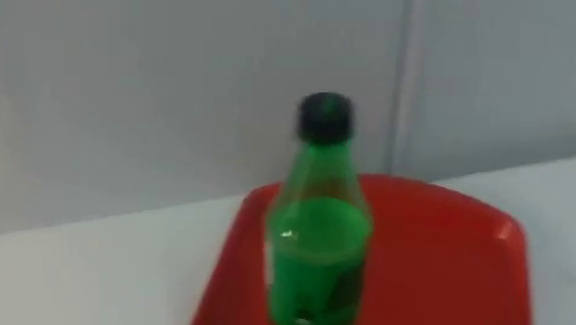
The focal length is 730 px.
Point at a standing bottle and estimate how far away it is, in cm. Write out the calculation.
Location: (317, 257)
Edge pixels: (266, 257), (365, 257)
Size in pixels = 365 - 266 = 99 px
Physical size ~ 5.8 cm
Distance = focal length * physical size / size in pixels = 730 * 5.8 / 99 = 42.8 cm
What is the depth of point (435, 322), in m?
0.576
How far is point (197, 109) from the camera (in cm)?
64.2
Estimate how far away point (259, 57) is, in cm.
62.6
